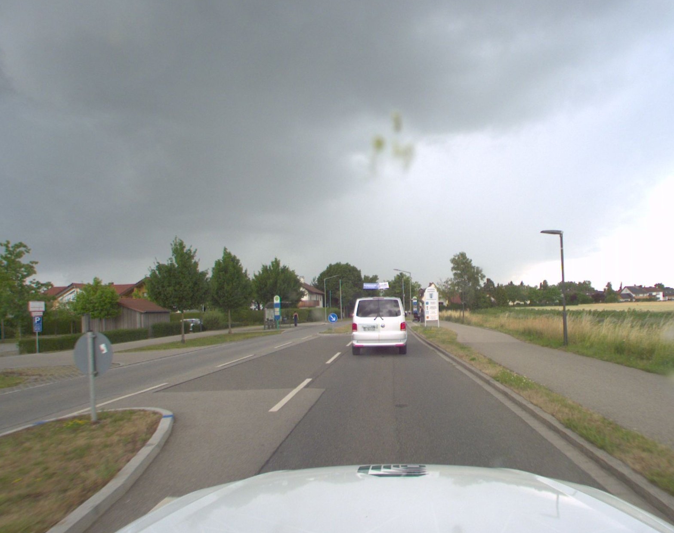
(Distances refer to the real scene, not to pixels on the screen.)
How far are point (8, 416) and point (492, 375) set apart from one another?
335 inches

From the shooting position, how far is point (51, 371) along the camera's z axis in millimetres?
14910

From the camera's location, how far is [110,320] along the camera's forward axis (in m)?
36.2

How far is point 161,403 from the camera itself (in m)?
7.30

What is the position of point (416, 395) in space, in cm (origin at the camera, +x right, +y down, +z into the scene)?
(142, 223, 705)

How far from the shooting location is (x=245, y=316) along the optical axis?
192 ft

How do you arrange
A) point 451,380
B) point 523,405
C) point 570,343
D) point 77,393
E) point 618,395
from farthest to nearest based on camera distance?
point 570,343 > point 77,393 > point 451,380 > point 618,395 > point 523,405

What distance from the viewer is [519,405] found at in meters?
5.83

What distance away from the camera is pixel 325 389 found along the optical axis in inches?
314

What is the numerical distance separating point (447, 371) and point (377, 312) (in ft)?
12.9

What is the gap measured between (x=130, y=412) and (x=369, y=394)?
371 cm

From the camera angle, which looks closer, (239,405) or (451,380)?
(239,405)

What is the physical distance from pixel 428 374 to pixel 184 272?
66.8 feet

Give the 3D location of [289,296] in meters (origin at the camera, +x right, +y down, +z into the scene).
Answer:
(-4.67, 3.17, 44.36)

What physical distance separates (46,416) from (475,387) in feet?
23.5

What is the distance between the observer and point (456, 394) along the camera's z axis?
6978mm

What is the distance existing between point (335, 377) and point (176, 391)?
326 cm

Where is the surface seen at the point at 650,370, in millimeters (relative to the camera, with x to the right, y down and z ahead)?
(7019, 2261, 8390)

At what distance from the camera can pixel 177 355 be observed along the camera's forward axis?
57.6ft

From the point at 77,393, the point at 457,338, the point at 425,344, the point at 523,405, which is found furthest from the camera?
the point at 457,338

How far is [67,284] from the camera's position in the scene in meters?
68.7

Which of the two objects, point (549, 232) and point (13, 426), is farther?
point (549, 232)

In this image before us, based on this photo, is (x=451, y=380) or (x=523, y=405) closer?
(x=523, y=405)
